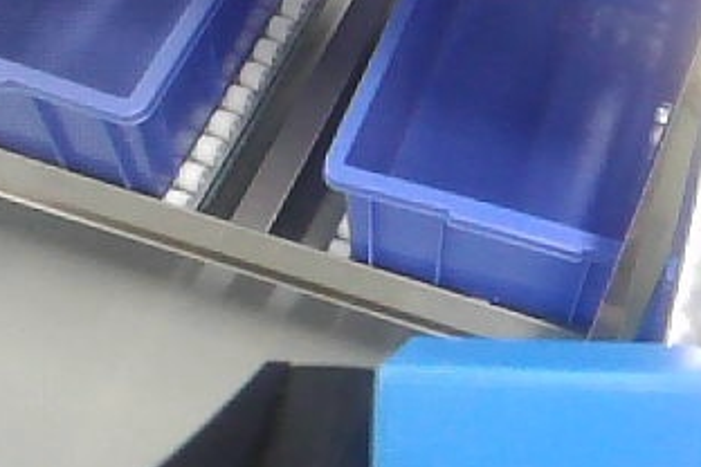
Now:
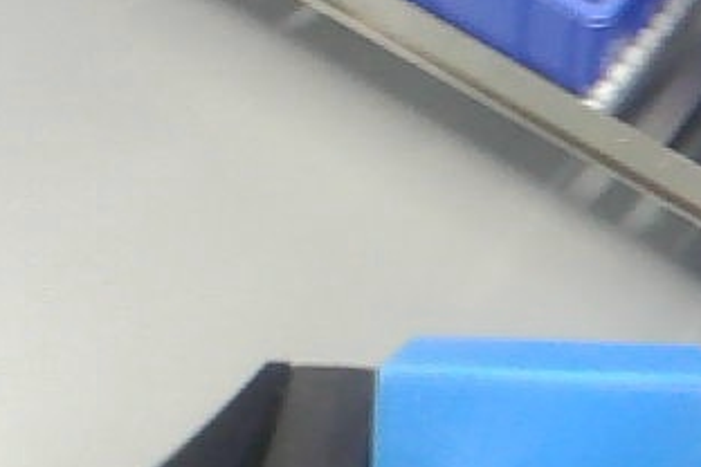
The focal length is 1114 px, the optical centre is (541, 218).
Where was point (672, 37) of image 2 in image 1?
[262, 95]
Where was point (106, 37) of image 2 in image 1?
out of view
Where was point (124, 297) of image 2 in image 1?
out of view
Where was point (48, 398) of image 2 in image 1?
out of view
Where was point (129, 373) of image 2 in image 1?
out of view
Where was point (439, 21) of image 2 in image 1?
out of view
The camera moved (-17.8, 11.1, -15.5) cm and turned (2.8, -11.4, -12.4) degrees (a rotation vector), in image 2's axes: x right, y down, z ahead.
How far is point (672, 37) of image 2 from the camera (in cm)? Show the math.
Match in image 1: (262, 95)
Lens distortion: small
Corrected for the turn = (262, 95) rotated by (-2.8, 11.4, 12.4) degrees = (514, 120)
Disparity in x = 514 − 672 = -158 px
Pixels from centre = 514 − 541 = -27 px
Depth = (focal length × move right − pixels from centre × move ahead) ÷ disparity = (1114 × (-17.8) − (-27) × (-15.5)) ÷ (-158) = (-19829.2 − 418.5) ÷ (-158) = -20247.7 ÷ (-158) = 128.2 cm
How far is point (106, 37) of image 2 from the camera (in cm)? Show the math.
Match in image 1: out of view, so can't triangulate
Estimated depth ≈ 149.0 cm
